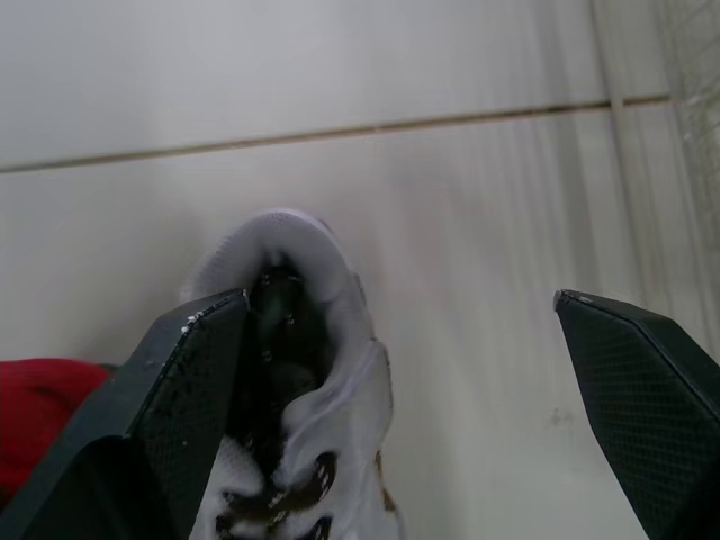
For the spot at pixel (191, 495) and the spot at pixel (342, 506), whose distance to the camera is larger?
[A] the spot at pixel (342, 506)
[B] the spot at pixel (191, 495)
A
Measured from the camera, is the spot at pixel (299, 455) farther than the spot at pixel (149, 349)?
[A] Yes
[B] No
A
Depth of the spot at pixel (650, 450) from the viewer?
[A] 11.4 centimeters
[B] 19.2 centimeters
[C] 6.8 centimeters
C
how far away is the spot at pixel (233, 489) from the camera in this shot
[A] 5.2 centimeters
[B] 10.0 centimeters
B
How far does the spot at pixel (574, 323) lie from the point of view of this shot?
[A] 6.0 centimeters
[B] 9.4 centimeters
B
